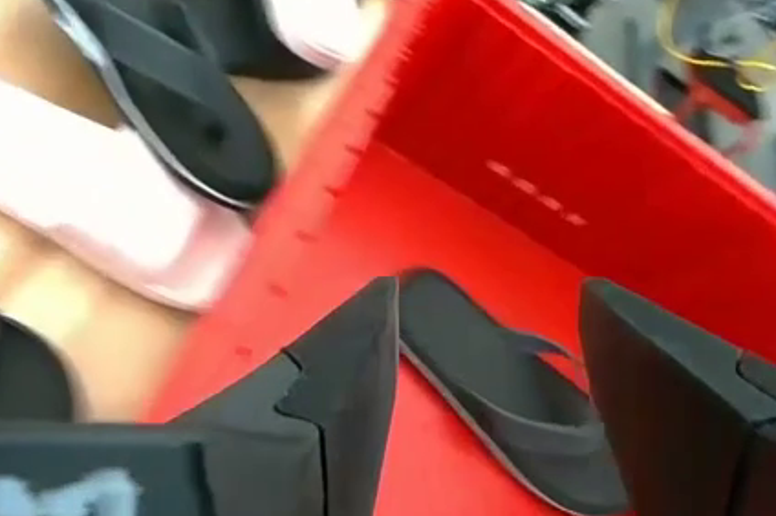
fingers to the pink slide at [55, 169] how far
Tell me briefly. approx 15.6 inches
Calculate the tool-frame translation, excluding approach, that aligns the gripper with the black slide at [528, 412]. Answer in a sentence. It's 2.8 inches to the right and 11.5 inches down.
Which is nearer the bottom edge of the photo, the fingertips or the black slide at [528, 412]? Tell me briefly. The black slide at [528, 412] is nearer the bottom of the photo than the fingertips.
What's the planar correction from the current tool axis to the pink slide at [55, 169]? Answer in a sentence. In the end effector's frame, pointing the fingers straight at the pink slide at [55, 169] calls for a shift of 10.6 inches to the left and 2.6 inches down.
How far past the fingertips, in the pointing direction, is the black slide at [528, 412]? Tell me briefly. Roughly 12.2 inches ahead of the tips.
